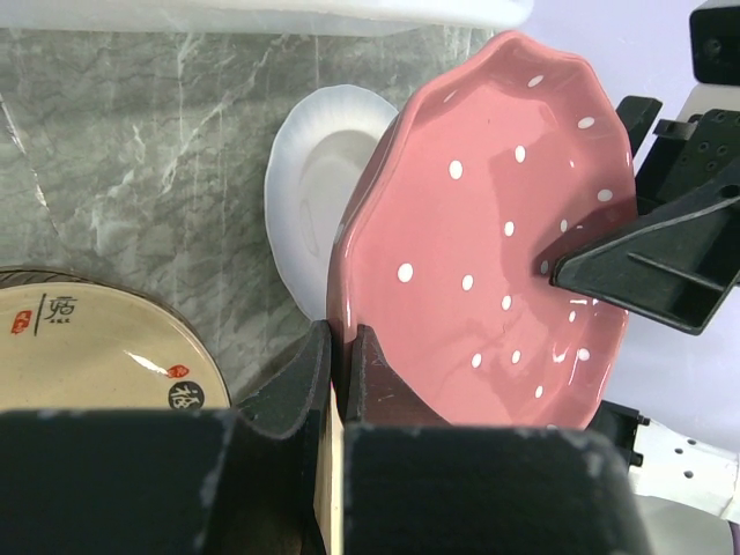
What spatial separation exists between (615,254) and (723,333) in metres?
0.593

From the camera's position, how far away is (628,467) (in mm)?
424

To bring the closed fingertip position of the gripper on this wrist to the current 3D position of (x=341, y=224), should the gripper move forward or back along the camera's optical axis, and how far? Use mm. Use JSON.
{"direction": "back", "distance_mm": 19}

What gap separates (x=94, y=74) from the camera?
0.731 ft

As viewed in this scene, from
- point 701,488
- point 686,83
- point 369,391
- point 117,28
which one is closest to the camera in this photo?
point 369,391

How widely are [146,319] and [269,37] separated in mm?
208

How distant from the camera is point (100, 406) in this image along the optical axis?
8.00 inches

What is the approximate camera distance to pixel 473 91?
16.7 cm

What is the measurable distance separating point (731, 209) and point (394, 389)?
191 mm

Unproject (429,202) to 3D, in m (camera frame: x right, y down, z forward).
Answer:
(0.022, -0.028, 0.163)

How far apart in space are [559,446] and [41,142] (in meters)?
0.251

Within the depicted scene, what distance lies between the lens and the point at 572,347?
244 millimetres

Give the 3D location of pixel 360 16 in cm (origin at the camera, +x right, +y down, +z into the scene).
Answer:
(-0.4, -11.5, 19.6)

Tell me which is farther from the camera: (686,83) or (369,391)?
(686,83)

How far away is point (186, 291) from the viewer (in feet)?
0.849

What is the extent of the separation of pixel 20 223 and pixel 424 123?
183 mm

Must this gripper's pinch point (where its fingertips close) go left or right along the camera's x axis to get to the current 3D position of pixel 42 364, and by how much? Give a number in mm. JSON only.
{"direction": "left", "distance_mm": 131}

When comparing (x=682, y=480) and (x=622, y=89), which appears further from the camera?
(x=622, y=89)

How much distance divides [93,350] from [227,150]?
0.141m

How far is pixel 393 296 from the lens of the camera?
0.158 metres

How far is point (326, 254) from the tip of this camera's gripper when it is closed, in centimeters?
19.6

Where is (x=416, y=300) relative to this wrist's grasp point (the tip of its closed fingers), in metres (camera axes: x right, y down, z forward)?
(0.024, -0.011, 0.017)

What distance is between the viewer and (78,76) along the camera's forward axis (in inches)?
8.55

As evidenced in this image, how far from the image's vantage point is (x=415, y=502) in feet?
0.098

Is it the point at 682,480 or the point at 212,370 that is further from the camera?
the point at 682,480

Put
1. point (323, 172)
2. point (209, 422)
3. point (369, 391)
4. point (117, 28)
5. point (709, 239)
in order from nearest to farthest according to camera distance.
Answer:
point (209, 422) → point (369, 391) → point (709, 239) → point (117, 28) → point (323, 172)

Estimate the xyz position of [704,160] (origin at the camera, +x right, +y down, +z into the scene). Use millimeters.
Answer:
(168, -60, 223)
